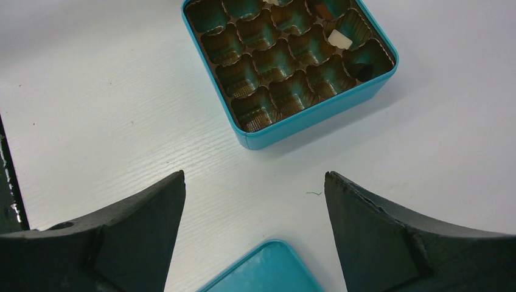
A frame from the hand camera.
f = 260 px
Estimate the distance between the fingertips and the teal box @ (291, 77). In centimetres, please. Reply in plain English.

16.5 cm away.

